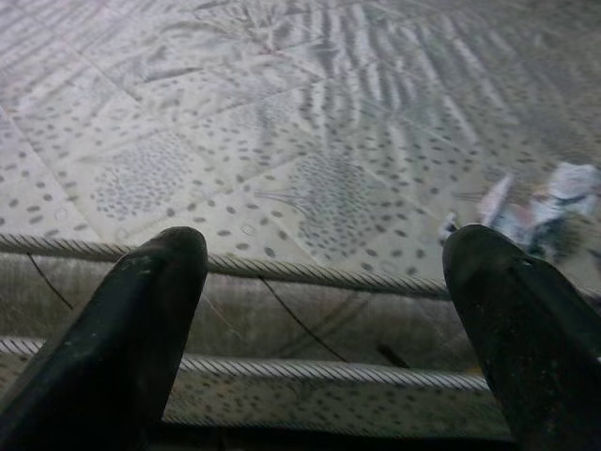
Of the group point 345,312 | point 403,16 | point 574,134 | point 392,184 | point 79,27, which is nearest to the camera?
point 345,312

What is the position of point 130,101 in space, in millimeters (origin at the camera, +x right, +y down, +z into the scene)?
(-165, -121, 367)

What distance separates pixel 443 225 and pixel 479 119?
0.179 m

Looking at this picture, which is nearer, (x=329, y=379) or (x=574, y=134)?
(x=329, y=379)

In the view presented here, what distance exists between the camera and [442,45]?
54.1 centimetres

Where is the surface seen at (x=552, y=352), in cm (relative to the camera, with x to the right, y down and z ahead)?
(4.0, 2.0, 6.1)

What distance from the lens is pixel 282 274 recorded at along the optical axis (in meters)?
0.240

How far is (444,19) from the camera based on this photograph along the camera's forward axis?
2.071 feet

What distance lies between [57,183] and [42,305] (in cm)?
9.2

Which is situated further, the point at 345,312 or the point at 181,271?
the point at 345,312

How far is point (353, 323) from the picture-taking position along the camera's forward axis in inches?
9.44

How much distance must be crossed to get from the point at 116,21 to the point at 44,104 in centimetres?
22.6

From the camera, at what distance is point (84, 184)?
0.917 ft

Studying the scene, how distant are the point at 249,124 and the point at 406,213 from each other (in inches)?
6.51

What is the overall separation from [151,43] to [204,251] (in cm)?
45.9

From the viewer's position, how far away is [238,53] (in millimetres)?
465

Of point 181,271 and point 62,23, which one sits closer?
point 181,271

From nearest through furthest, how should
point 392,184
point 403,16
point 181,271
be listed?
1. point 181,271
2. point 392,184
3. point 403,16

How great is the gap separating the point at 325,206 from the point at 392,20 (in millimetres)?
465

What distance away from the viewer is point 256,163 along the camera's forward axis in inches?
12.28

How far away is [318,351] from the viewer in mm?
251

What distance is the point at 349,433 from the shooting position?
1.187 ft

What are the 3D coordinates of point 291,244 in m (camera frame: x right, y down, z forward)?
(-0.007, 0.012, 0.255)
